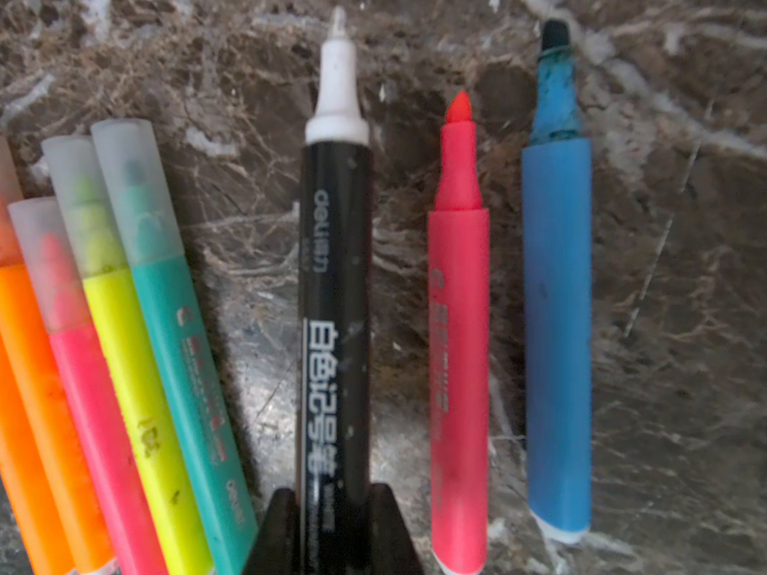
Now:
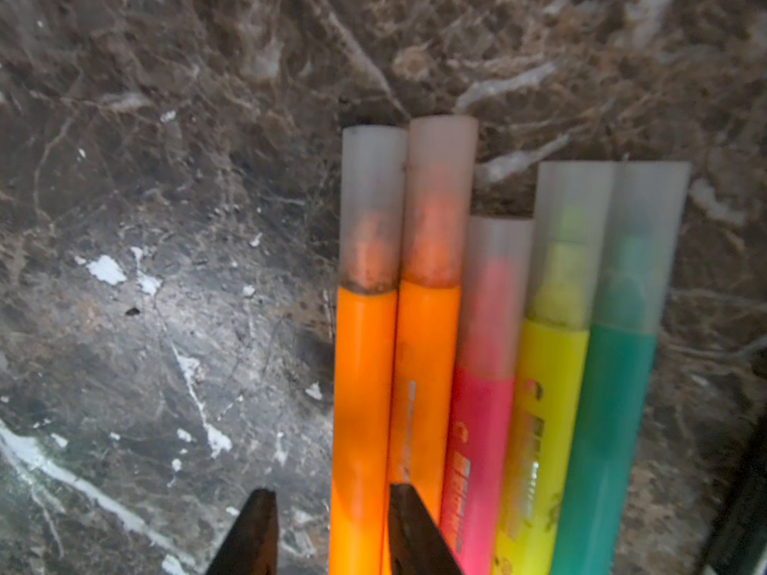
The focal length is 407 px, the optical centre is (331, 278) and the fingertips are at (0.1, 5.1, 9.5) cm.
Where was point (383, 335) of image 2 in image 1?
out of view
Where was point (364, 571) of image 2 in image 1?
[41, 530]
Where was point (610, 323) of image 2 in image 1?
[139, 258]
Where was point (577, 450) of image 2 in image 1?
[154, 378]
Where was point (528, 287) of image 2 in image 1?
[71, 249]
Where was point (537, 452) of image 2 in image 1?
[117, 388]
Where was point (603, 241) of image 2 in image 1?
[107, 196]
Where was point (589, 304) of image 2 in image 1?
[116, 248]
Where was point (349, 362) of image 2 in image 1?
out of view
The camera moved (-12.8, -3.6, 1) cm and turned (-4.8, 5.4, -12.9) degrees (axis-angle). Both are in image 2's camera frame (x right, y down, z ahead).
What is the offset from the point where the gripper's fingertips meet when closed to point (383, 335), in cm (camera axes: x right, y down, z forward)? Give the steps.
Same point in image 1: out of view, so can't triangulate
Estimated depth ~ 10.2 cm
Right of the camera = (x - centre x) * depth / focal length = (383 - 331) * 10.2 / 407 = 1.3 cm
Down from the camera = (y - centre y) * depth / focal length = (335 - 278) * 10.2 / 407 = 1.4 cm
From the fingertips = (right, down, depth) - fingertips = (1.3, 1.4, 10.2) - (0.1, 5.1, 9.5) = (1.2, -3.7, 0.7) cm
Would the fingertips close on that exact spot? no
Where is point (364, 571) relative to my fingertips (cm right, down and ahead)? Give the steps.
Same point in image 1: (41, 530)
Lens distortion: small
With the camera's turn undone = (41, 530) rotated by (4.8, -5.4, 12.9) degrees = (-56, 427)
Parallax in x = -56 - 364 = -420 px
Pixels from centre = -56 - 331 = -387 px
Depth = (focal length * move right - pixels from centre * move ahead) / parallax = (407 * (-12.8) - (-387) * 1) / (-420) = (-5209.6 - (-387)) / (-420) = -4822.6 / (-420) = 11.5 cm
Right of the camera ~ 0.9 cm
Down from the camera ~ 7.7 cm
From the fingertips = (right, down, depth) - fingertips = (0.9, 7.7, 11.5) - (0.1, 5.1, 9.5) = (0.8, 2.6, 2.0) cm
Would the fingertips close on that exact spot? no
